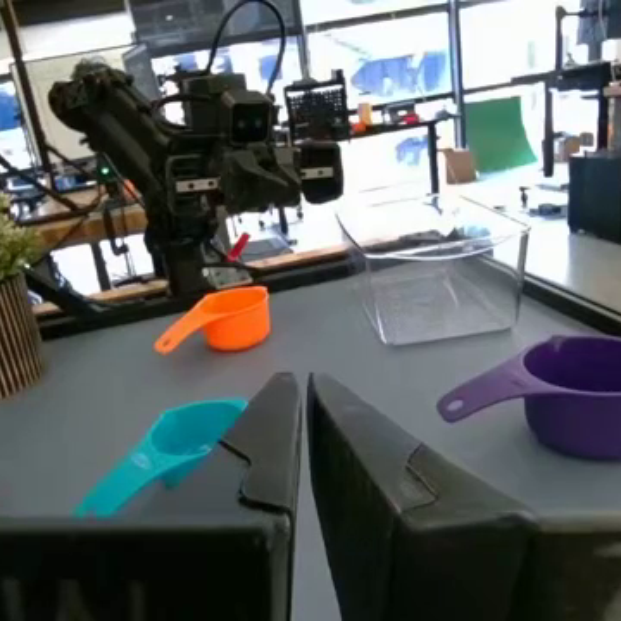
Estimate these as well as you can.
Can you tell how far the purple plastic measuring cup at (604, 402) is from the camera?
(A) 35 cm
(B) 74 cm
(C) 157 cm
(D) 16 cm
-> A
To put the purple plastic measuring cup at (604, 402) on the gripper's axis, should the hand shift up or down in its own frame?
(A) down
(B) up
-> A
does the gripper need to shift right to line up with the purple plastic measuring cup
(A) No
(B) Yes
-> B
